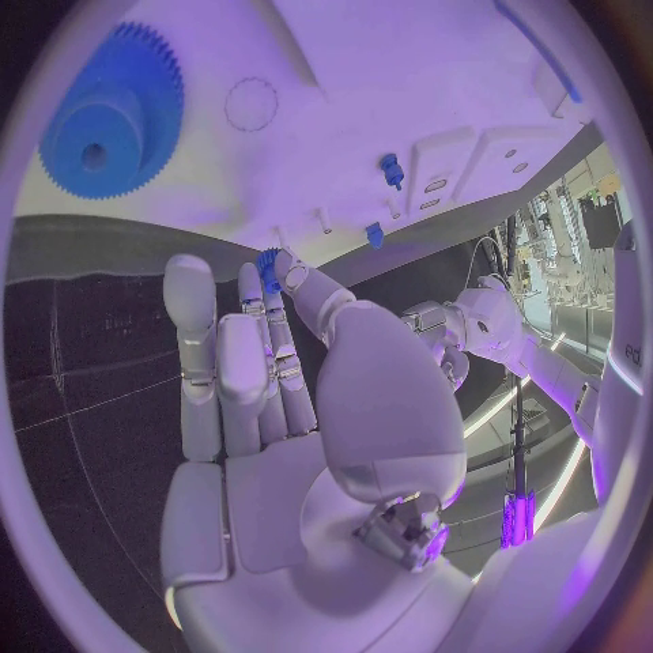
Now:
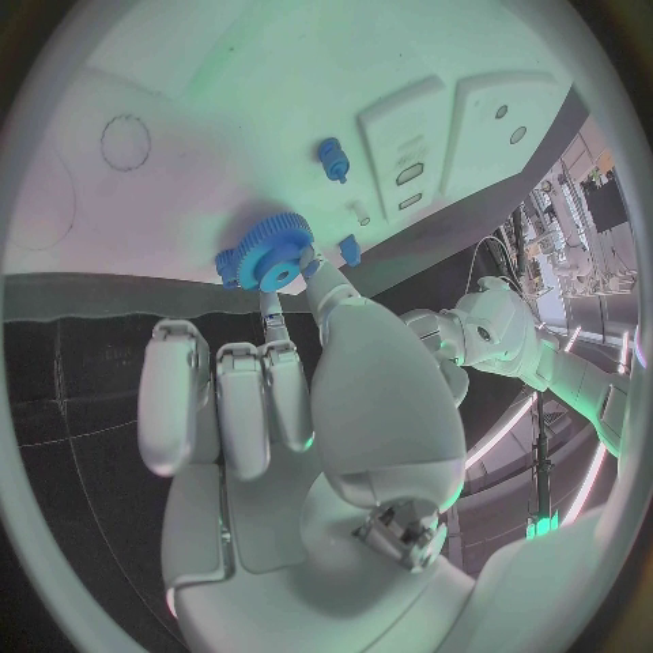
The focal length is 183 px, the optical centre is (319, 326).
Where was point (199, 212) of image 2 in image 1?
[279, 186]
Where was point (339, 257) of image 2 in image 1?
[361, 239]
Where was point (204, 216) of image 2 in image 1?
[281, 190]
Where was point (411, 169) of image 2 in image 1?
[437, 183]
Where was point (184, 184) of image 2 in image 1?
[280, 160]
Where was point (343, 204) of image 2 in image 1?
[379, 199]
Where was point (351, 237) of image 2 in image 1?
[377, 224]
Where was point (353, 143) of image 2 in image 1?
[404, 160]
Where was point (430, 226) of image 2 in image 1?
[437, 222]
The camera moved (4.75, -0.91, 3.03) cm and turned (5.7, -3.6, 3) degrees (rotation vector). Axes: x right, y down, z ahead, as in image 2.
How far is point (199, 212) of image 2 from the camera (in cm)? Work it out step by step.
Match in image 1: (279, 186)
Lens distortion: too large to triangulate
Depth ~ 8.6 cm
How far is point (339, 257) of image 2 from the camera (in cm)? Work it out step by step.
Match in image 1: (361, 239)
Lens distortion: too large to triangulate
Depth ~ 22.9 cm
